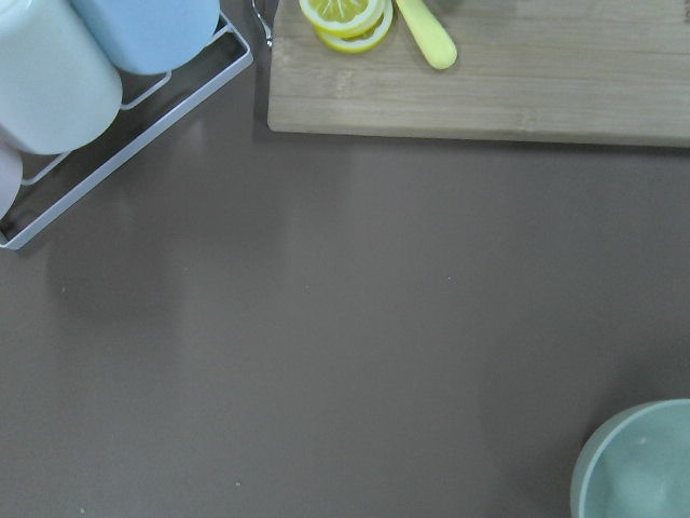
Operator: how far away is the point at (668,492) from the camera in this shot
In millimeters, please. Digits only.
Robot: 349
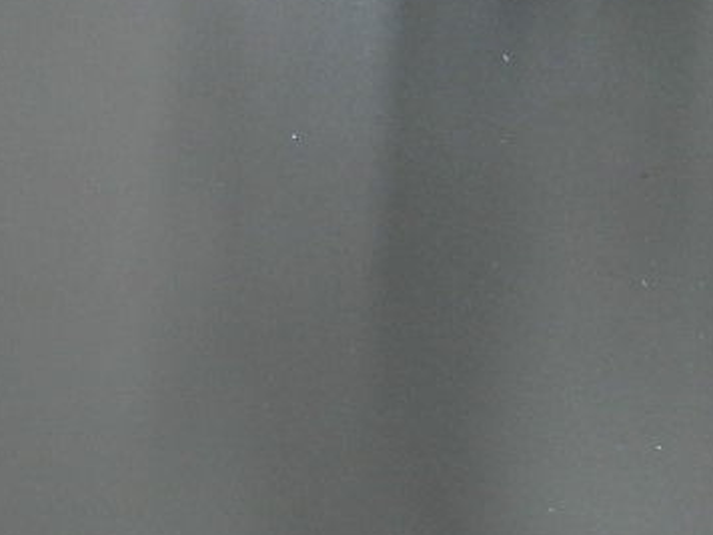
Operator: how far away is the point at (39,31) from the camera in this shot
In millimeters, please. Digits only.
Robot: 369
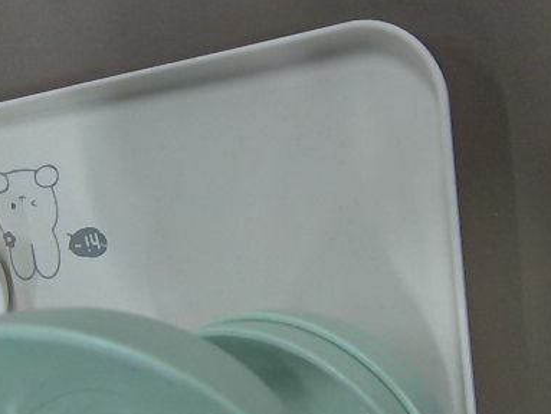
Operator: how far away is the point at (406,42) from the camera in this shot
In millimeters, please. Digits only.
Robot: 248
